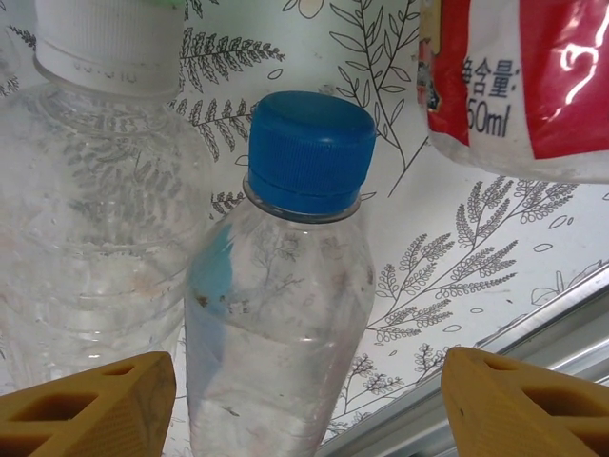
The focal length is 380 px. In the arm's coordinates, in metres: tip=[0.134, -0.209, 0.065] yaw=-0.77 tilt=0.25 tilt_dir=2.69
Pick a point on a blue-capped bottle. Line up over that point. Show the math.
Blue-capped bottle: at (280, 290)
Going straight down, the gripper lands at: (314, 347)
Gap right in the picture ≈ -0.010 m
Gap up in the picture ≈ 0.014 m
Picture right, in the arm's axes = (cos(yaw), sin(yaw)) = (cos(-0.77), sin(-0.77)) = (0.718, -0.696)
Picture up, in the arm's axes = (-sin(yaw), cos(yaw)) = (0.696, 0.718)
Move = gap right * picture right + gap up * picture up = -0.010 * (0.718, -0.696) + 0.014 * (0.696, 0.718) = (0.003, 0.017) m
New position = tip + move = (0.134, -0.209) + (0.003, 0.017) = (0.137, -0.192) m
Distance to move = sqrt(0.003^2 + 0.017^2) = 0.017 m
Lined up before the move (within 0.02 m)? 0.017 < 0.02, so yes
